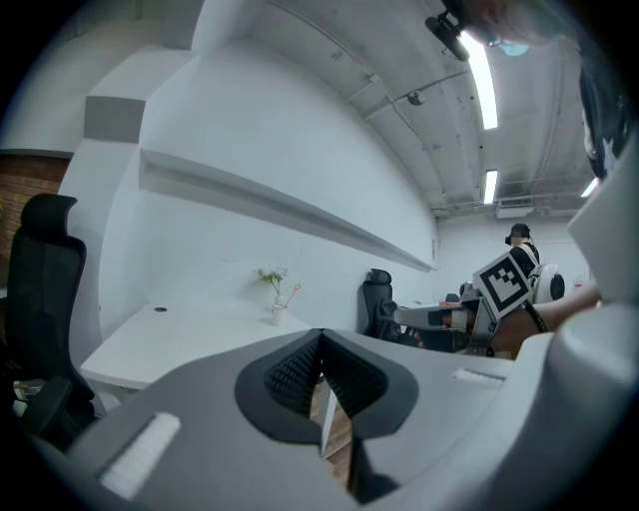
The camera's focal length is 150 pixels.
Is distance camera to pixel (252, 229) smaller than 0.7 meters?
No.
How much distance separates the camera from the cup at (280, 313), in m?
0.681
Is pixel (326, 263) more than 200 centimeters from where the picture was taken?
No.
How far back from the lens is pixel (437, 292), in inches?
148.6
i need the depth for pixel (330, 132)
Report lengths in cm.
114.6
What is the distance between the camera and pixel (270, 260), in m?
0.942
